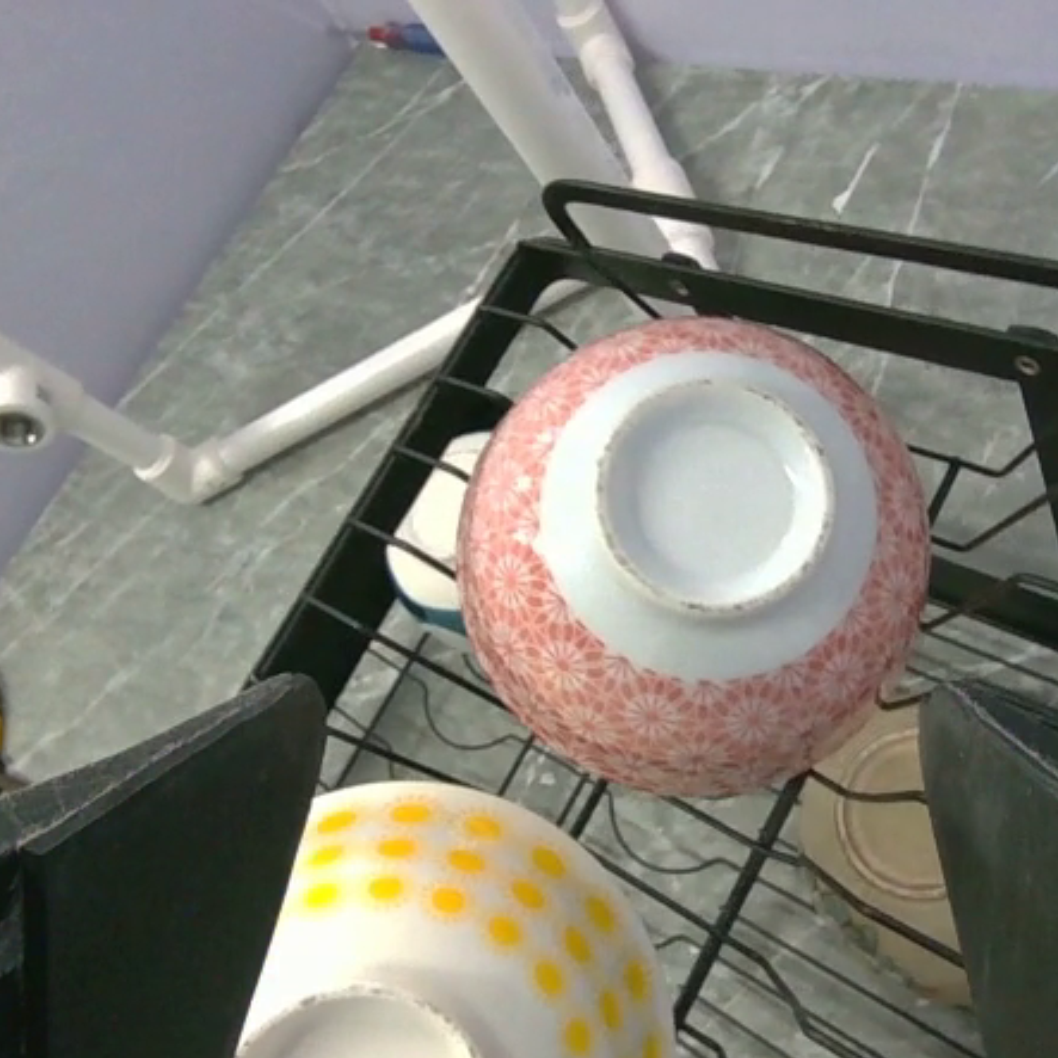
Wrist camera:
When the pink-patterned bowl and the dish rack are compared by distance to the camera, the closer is the pink-patterned bowl.
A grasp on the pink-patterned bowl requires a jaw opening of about 10.1 centimeters.
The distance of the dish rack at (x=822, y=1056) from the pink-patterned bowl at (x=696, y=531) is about 29.5 centimeters.
